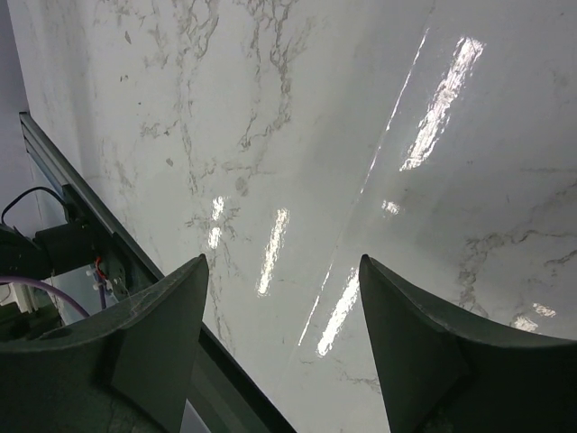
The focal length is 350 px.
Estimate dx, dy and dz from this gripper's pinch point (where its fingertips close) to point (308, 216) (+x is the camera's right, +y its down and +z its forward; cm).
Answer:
(1.4, -2.1, 5.2)

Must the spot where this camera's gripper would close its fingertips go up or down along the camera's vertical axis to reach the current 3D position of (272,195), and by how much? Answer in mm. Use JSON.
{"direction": "up", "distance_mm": 34}

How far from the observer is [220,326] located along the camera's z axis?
1.043ft

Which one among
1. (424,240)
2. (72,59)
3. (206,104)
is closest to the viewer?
(424,240)

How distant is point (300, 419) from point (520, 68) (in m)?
0.266

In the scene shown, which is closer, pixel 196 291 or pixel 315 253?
pixel 196 291

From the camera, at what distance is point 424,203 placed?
15.1 centimetres

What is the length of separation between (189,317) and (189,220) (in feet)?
0.614

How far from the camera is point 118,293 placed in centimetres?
47.3

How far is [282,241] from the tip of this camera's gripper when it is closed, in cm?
7.4

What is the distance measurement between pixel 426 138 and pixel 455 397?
0.104 meters

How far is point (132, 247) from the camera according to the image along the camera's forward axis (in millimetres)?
411

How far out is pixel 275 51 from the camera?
0.183 metres

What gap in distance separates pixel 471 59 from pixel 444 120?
22 millimetres

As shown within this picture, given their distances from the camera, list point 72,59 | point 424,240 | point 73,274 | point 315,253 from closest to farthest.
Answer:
point 424,240 → point 315,253 → point 72,59 → point 73,274

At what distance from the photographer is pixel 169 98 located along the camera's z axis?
0.266 meters

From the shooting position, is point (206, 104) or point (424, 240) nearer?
point (424, 240)

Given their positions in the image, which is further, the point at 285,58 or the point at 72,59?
the point at 72,59

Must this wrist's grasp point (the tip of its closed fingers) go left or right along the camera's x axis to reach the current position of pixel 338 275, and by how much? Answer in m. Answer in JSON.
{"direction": "right", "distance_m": 0.031}

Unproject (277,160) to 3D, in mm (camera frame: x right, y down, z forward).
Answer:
(-6, -33, 205)

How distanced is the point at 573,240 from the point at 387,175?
71mm

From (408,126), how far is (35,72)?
549mm

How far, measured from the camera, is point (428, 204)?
150 mm

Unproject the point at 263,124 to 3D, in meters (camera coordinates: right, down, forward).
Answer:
(-0.013, -0.054, 0.204)

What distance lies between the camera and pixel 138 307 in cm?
9.3

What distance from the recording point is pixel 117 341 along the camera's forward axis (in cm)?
7.1

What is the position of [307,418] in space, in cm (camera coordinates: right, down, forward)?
(1.6, 15.1, 26.3)
